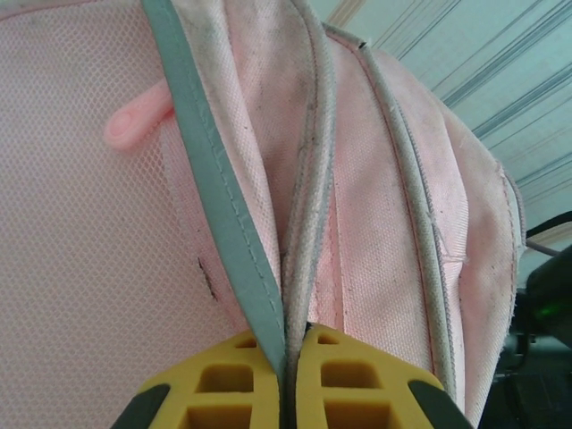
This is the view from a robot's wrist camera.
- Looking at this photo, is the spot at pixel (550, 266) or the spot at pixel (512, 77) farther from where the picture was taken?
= spot at pixel (512, 77)
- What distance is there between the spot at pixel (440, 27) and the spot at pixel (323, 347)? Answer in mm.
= 592
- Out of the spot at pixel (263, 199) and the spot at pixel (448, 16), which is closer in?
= spot at pixel (263, 199)
